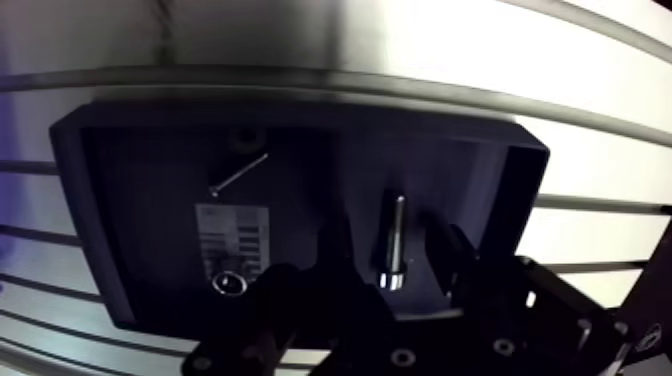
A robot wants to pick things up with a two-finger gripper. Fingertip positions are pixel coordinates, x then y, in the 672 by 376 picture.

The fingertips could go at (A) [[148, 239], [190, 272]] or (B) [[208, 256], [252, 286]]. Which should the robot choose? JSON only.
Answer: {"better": "B", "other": "misses"}

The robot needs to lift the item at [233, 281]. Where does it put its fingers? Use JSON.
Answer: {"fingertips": [[224, 306], [239, 235]]}

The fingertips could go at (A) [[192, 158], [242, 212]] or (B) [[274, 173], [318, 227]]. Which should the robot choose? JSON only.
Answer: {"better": "A", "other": "misses"}

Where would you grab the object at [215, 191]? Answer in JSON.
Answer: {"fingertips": [[201, 146], [247, 211]]}

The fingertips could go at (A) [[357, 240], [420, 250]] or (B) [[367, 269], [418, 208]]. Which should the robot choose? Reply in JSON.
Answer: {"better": "A", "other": "slips"}

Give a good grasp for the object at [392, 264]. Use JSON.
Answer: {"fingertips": [[360, 234], [424, 236]]}

